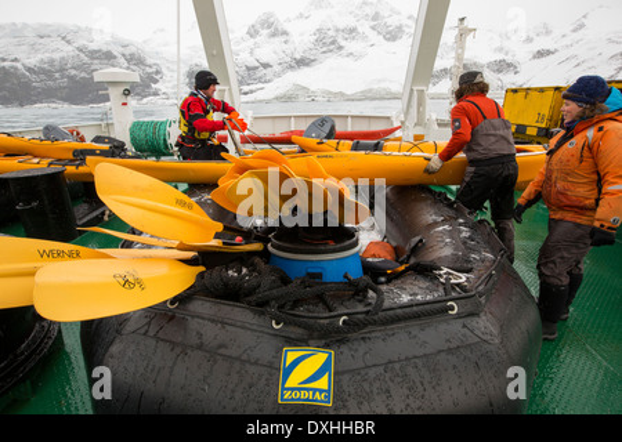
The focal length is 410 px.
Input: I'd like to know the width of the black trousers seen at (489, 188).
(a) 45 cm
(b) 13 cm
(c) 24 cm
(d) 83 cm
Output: a
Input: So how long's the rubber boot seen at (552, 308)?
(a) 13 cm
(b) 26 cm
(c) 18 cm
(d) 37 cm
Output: d
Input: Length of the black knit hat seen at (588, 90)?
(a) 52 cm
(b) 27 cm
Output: b
